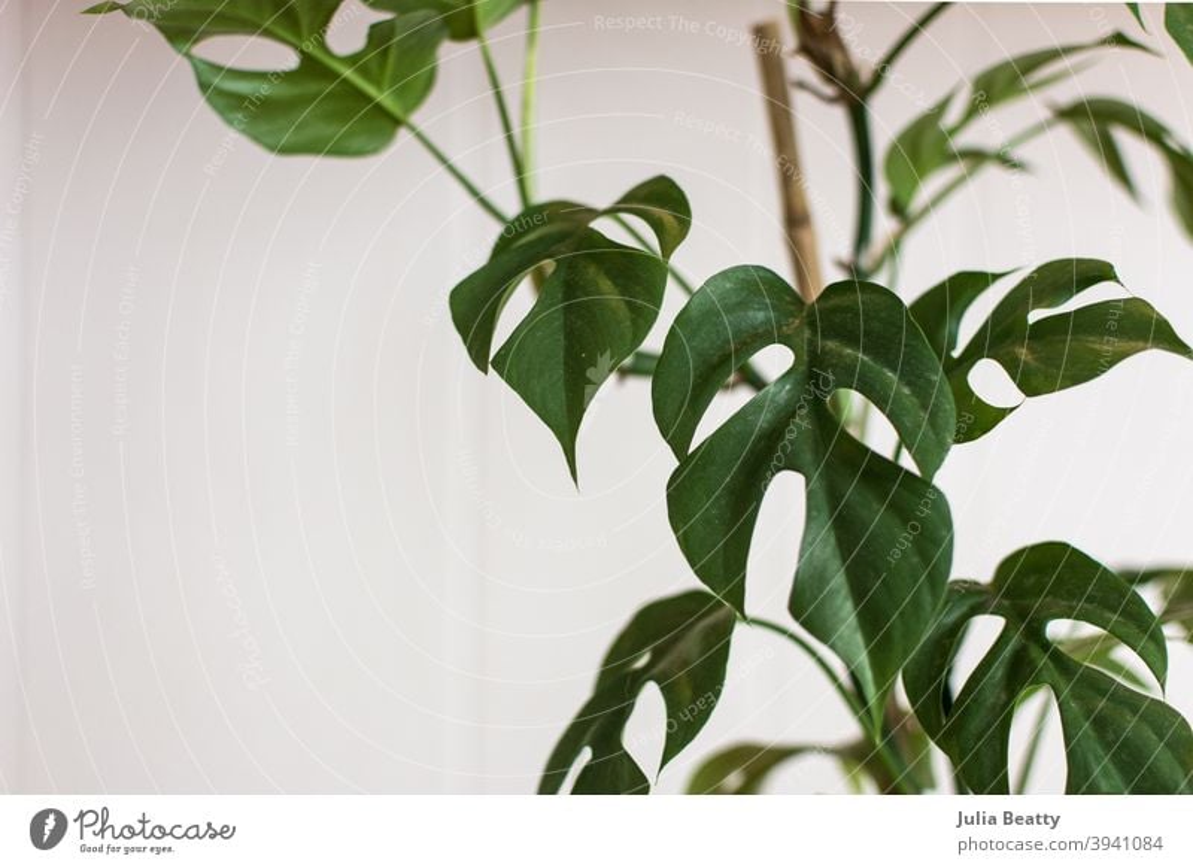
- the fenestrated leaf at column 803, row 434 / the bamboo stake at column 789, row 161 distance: 0.15 m
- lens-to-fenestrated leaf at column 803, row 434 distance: 0.50 m
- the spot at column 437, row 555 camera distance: 0.67 m
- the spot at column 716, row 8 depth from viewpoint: 0.67 m
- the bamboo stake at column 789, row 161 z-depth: 0.62 m
